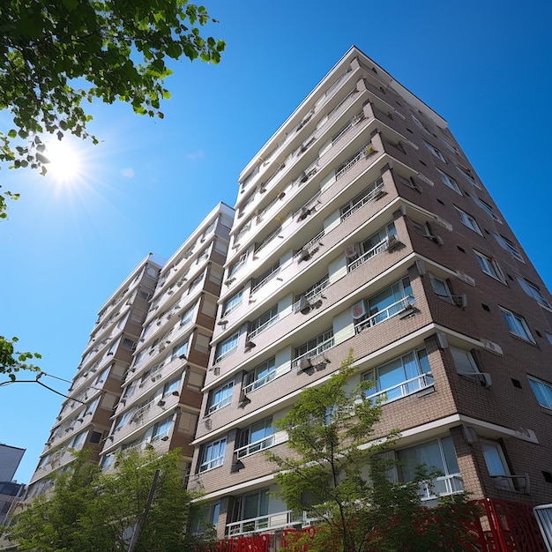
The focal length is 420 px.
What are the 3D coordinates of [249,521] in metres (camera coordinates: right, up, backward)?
(-0.98, -9.30, -15.87)

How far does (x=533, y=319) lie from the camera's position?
60.0ft

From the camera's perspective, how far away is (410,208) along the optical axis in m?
16.3

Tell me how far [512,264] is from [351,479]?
16.6 m

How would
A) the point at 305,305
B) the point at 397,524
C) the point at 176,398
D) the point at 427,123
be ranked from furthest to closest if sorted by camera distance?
the point at 427,123
the point at 176,398
the point at 305,305
the point at 397,524

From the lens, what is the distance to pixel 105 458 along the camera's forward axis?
3055 centimetres

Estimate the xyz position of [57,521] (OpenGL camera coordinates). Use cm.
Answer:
(-948, -1066, -1820)

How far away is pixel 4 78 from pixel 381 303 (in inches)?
496

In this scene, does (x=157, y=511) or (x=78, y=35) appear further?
(x=157, y=511)

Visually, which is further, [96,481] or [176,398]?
[176,398]

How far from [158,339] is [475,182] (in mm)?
26358

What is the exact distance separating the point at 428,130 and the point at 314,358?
19.4 metres

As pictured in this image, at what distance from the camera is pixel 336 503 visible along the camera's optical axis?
9.61 metres

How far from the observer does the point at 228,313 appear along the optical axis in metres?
25.6

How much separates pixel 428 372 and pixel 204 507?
1204 centimetres

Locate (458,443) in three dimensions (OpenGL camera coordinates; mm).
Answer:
(4590, -4192, -10516)

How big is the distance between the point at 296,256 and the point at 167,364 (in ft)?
44.6

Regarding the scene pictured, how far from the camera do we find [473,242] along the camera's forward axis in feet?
62.5

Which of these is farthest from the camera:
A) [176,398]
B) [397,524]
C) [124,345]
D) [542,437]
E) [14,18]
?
[124,345]

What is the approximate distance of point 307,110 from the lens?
29469 millimetres

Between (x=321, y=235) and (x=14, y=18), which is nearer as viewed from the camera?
(x=14, y=18)

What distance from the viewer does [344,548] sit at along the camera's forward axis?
8734 mm

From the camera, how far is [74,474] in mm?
21297
